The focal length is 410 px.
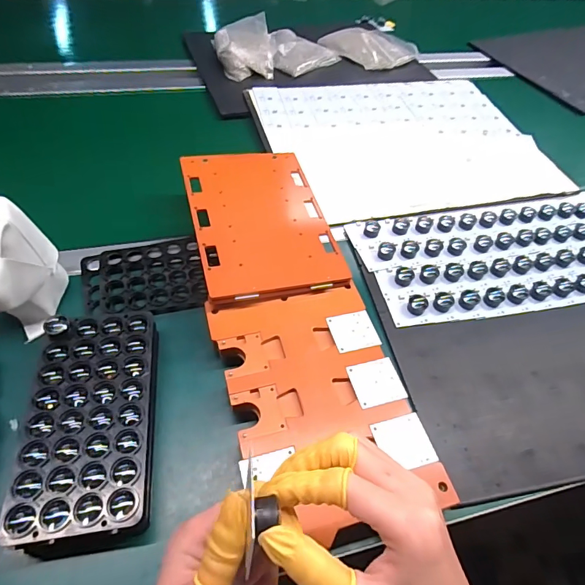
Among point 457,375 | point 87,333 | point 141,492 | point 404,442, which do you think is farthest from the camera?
point 457,375

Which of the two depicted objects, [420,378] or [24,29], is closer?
[420,378]

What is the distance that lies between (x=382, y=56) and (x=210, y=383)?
2.610 ft

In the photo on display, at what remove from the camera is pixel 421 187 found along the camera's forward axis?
639mm

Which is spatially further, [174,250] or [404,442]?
[174,250]

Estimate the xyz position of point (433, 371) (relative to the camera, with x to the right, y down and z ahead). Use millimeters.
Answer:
(151, 85, 439)

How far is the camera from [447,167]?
67.3 centimetres

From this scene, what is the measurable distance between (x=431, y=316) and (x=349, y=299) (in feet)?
0.342

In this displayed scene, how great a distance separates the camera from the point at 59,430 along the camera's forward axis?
344 millimetres

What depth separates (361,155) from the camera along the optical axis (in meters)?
0.674

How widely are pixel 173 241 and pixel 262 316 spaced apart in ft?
0.569

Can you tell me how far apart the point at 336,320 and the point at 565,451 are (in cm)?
25.5

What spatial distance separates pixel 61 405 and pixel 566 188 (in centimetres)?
75.6

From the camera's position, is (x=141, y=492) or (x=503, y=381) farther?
(x=503, y=381)

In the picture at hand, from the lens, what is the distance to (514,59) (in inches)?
41.12

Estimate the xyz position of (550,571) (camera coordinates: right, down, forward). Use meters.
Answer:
(0.492, 0.533, 0.783)

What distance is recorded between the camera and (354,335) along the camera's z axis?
429 mm

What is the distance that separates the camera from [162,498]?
35.4 cm

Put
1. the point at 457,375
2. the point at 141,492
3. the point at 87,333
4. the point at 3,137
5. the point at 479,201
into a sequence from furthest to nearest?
the point at 3,137 → the point at 479,201 → the point at 457,375 → the point at 87,333 → the point at 141,492

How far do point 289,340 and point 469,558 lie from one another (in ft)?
2.256

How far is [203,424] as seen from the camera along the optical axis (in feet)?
1.295

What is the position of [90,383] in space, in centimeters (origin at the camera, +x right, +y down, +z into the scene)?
(-18.3, 8.2, 37.1)

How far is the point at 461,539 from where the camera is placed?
2.630 ft
